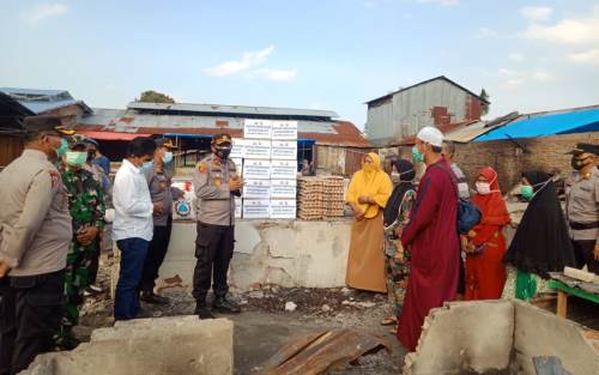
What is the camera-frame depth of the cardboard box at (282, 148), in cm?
592.2
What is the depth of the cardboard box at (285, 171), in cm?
594.5
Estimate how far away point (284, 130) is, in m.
5.914
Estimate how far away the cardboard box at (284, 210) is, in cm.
603.9
